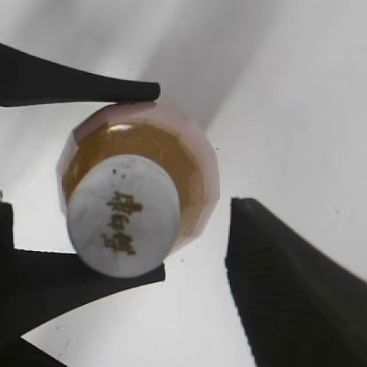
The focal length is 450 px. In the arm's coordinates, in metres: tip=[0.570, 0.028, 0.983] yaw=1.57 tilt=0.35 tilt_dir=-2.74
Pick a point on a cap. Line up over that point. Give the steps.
Cap: at (124, 218)
Where the gripper would land: (122, 233)
Gap right in the picture ≈ 0.001 m
Gap up in the picture ≈ 0.005 m
Picture right, in the arm's axes = (cos(yaw), sin(yaw)) = (cos(1.57), sin(1.57)) = (0.001, 1.000)
Picture up, in the arm's axes = (-sin(yaw), cos(yaw)) = (-1.000, 0.001)
Move = gap right × picture right + gap up × picture up = 0.001 × (0.001, 1.000) + 0.005 × (-1.000, 0.001) = (-0.005, 0.001) m
Target = tip + move = (0.570, 0.028) + (-0.005, 0.001) = (0.565, 0.029) m
Length of the move = √((-0.005)² + 0.001²) = 0.005 m
Lined up already (within 0.02 m)? 0.005 < 0.02, so yes
